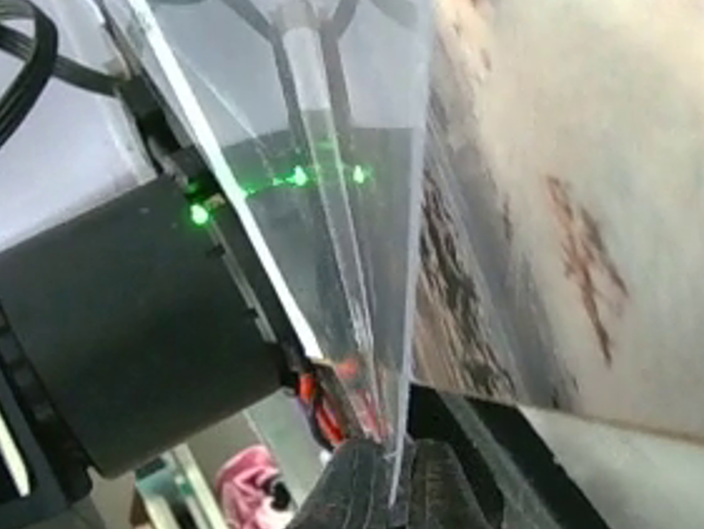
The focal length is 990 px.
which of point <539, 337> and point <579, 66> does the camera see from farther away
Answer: point <539, 337>
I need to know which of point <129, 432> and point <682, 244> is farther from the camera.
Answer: point <129, 432>
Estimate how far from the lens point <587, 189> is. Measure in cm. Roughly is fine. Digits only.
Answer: 7
